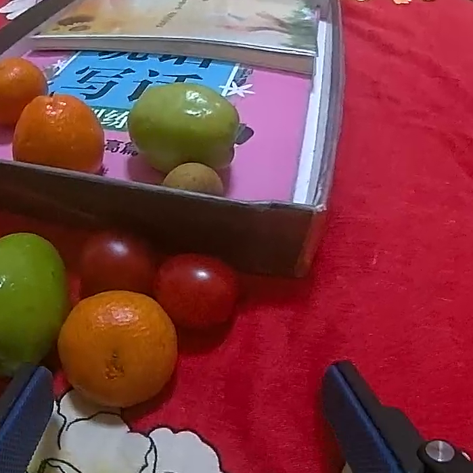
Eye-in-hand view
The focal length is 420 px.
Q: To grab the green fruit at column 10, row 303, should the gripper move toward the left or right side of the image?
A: Left.
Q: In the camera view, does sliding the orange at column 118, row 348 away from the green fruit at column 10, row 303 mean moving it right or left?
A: Right.
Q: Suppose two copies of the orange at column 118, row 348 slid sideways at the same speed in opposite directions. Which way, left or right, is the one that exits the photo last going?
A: Right.
